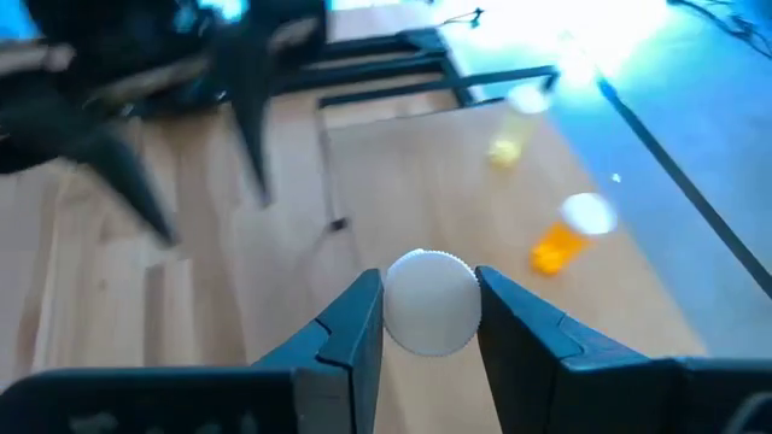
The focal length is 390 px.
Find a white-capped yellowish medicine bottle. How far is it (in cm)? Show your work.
Location: (431, 300)
Endpoints: (432, 251), (432, 356)
Size in the image = 356 - 251 = 105 px
True size ≈ 2.6 cm
Distance from the camera = focal length × true size / size in the image = 390 × 2.6 / 105 = 9.7 cm
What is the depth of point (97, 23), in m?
0.164
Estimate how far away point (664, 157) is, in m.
1.698
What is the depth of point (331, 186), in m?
0.460
